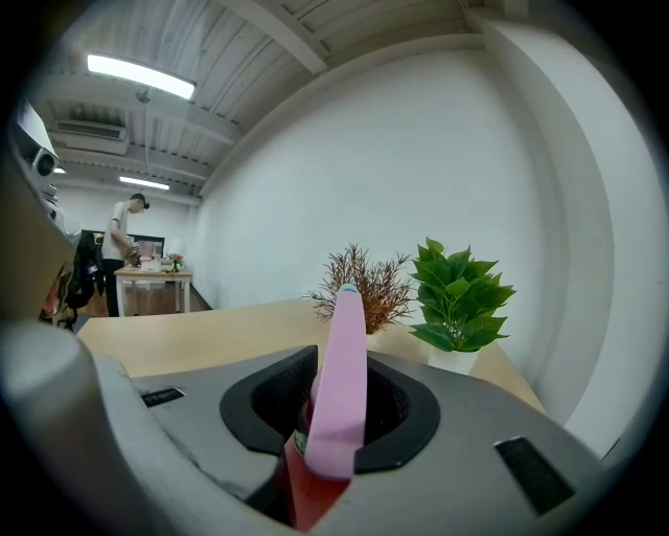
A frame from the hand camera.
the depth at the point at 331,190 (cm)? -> 95.4 centimetres
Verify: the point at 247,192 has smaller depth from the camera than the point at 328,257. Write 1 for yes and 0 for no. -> 0
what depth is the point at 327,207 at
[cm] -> 97.1 centimetres
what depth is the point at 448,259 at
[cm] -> 27.9 centimetres
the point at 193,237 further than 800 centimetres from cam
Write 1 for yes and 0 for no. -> 0
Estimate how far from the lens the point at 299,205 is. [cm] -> 112.1 centimetres
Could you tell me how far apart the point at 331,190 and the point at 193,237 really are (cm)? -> 518.1 centimetres
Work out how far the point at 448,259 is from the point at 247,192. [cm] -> 209.9 centimetres
